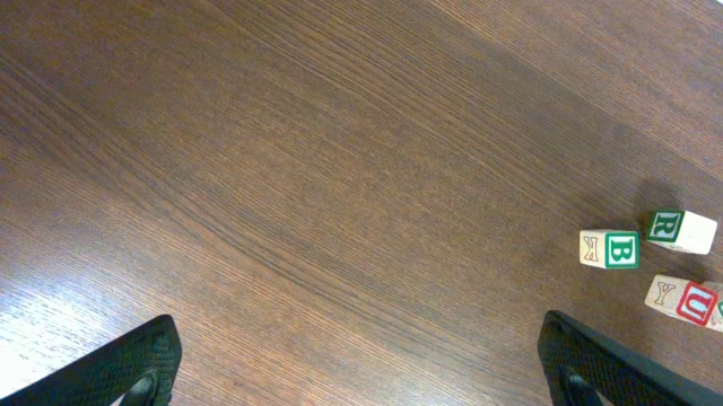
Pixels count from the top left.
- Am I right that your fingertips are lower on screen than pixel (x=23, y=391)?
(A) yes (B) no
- B
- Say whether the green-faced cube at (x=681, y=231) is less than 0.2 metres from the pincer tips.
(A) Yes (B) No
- B
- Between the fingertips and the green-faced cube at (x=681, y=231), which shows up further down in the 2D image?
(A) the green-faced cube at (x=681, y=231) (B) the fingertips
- B
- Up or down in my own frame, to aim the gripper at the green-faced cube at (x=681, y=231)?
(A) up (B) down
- B
